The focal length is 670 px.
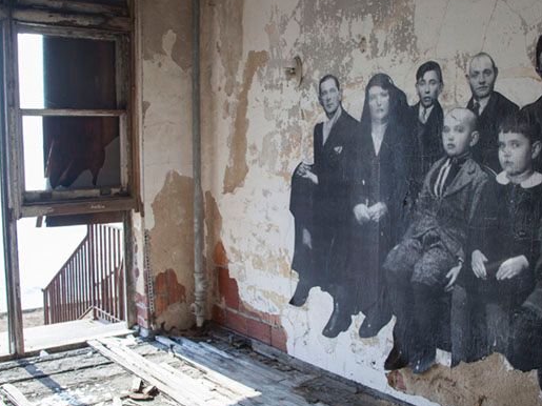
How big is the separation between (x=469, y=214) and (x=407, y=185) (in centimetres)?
47

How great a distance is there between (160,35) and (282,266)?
2.14 m

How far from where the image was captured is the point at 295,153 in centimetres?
474

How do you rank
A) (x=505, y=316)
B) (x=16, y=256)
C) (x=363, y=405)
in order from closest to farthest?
(x=505, y=316) < (x=363, y=405) < (x=16, y=256)

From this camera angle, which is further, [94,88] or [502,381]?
[94,88]

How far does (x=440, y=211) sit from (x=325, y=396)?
141 centimetres

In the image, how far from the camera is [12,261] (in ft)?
16.6

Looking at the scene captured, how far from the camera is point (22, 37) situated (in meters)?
5.13

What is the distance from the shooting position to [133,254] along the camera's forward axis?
224 inches

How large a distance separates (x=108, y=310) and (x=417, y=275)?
12.8 ft

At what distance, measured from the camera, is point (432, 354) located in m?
3.75

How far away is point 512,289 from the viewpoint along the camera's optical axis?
10.8ft

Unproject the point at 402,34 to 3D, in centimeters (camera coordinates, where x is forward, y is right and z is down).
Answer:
(386, 77, -98)

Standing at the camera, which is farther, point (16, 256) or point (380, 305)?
point (16, 256)

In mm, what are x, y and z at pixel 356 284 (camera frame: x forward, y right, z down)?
(4255, 551, 527)

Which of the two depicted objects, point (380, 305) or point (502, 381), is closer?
point (502, 381)

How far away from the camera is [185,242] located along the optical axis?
5.75 m

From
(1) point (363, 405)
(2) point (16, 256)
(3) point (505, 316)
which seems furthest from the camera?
(2) point (16, 256)

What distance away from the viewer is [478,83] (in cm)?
343

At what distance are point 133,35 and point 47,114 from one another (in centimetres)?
94

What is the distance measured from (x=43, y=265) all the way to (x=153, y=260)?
6994 millimetres

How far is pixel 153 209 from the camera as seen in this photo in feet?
18.3

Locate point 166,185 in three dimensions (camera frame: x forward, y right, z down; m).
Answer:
(5.62, -0.86, -0.14)
